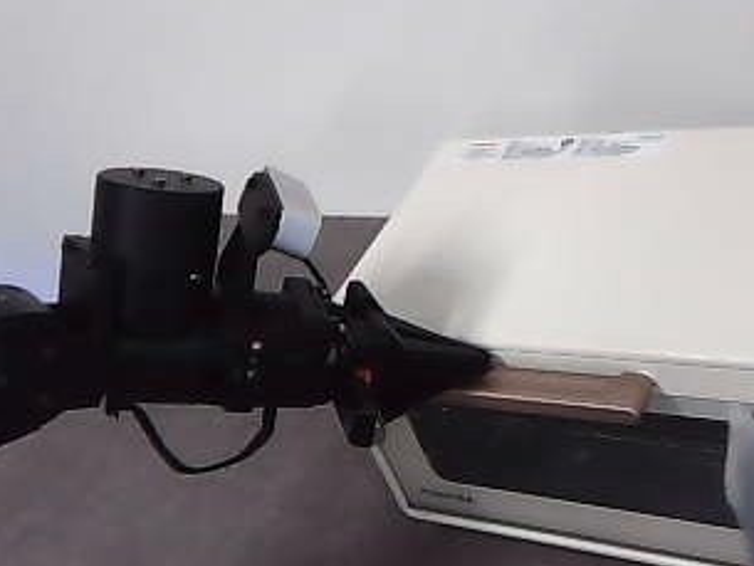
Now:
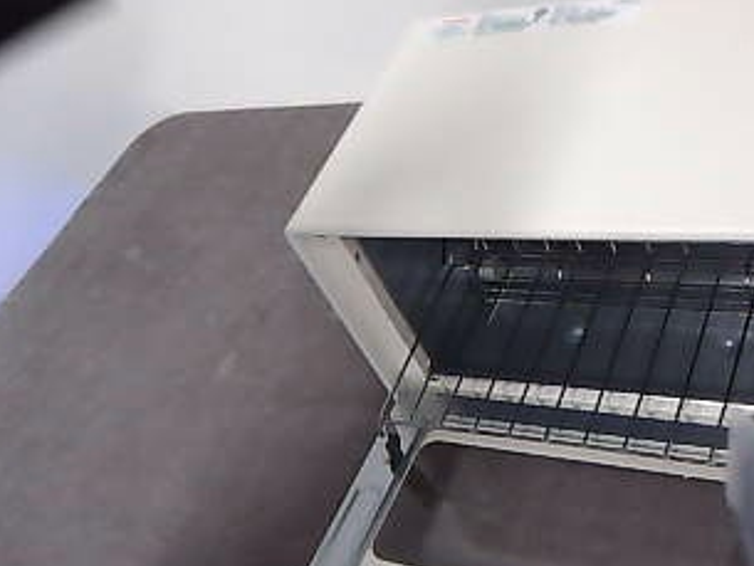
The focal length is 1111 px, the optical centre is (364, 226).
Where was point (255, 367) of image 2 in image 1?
[260, 468]
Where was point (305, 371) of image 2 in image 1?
[310, 476]
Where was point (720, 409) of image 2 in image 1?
[725, 539]
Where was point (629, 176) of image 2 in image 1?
[648, 303]
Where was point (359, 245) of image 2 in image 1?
hidden
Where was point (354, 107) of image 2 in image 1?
[379, 222]
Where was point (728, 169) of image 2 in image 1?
[744, 302]
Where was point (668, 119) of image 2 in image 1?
[687, 252]
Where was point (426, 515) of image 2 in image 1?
out of view
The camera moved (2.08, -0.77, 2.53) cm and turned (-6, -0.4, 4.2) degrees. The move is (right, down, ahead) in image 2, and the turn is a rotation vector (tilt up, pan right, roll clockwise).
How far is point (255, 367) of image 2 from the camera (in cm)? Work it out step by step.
Same point in image 1: (260, 468)
Lens distortion: small
Corrected for the turn = (260, 468) rotated by (6, 0.4, -4.2) degrees = (283, 355)
Shift in x = 283 - 255 = 28 px
Pixels from centre = 283 - 364 = -81 px
Depth = (focal length * move right - pixels from centre * move ahead) / shift = (1111 * 2.08 - (-81) * 2.53) / 28 = (2310.88 - (-204.93)) / 28 = 2515.81 / 28 = 89.9 cm
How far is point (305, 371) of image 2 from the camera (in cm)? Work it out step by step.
Same point in image 1: (310, 476)
Lens distortion: small
Corrected for the turn = (310, 476) rotated by (6, 0.4, -4.2) degrees = (333, 359)
Shift in x = 333 - 305 = 28 px
Pixels from centre = 333 - 364 = -31 px
Depth = (focal length * move right - pixels from centre * move ahead) / shift = (1111 * 2.08 - (-31) * 2.53) / 28 = (2310.88 - (-78.43)) / 28 = 2389.31 / 28 = 85.3 cm
